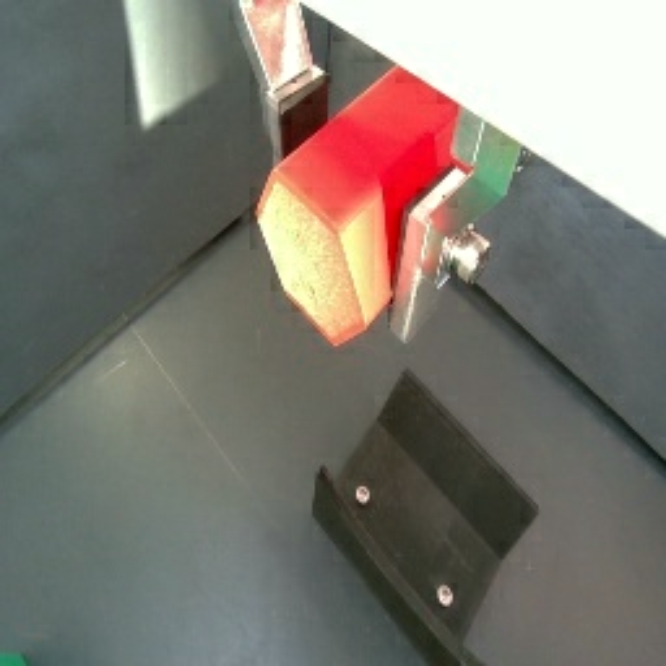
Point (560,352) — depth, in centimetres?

36.3cm.

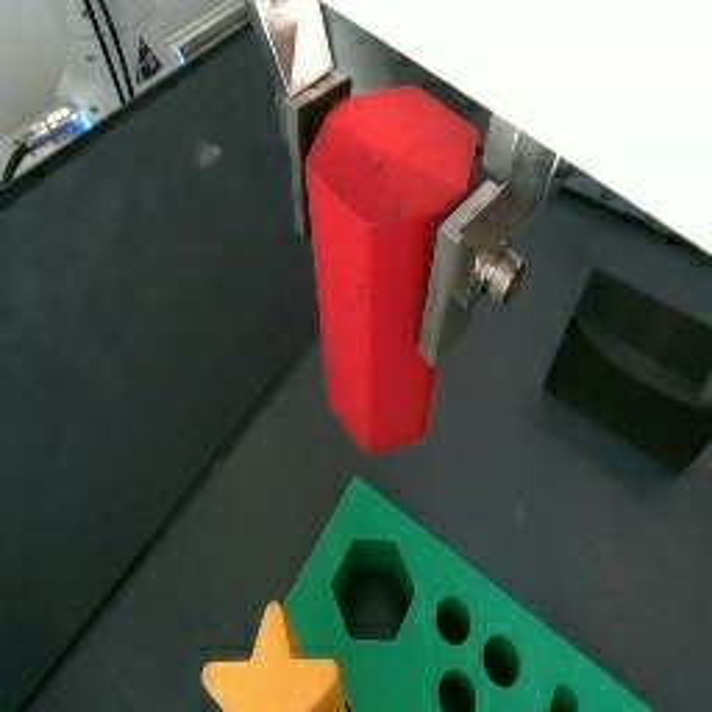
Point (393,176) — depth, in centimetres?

11.8cm.

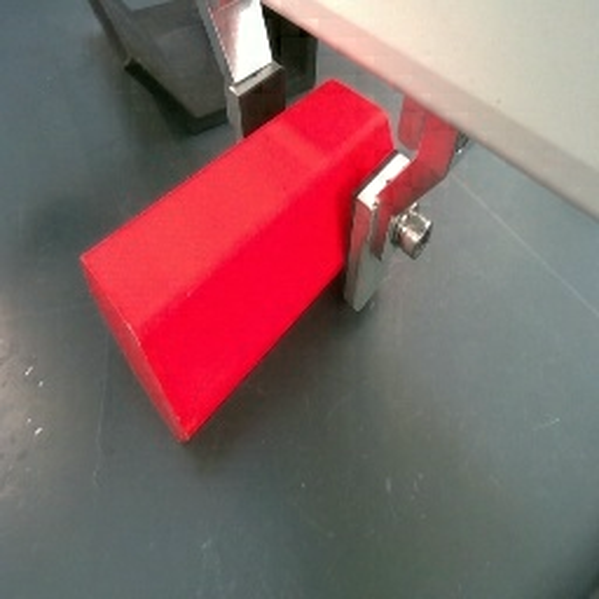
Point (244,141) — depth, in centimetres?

12.5cm.

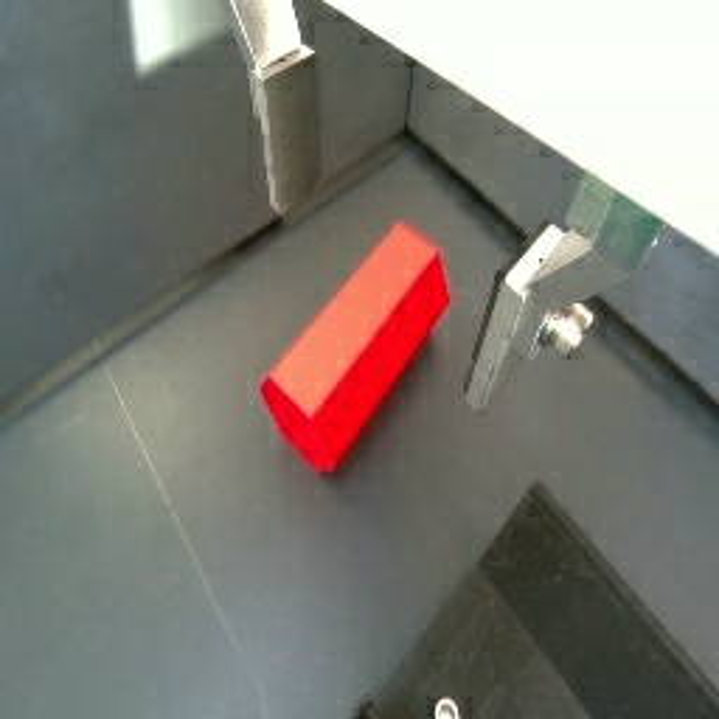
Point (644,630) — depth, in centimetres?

16.4cm.

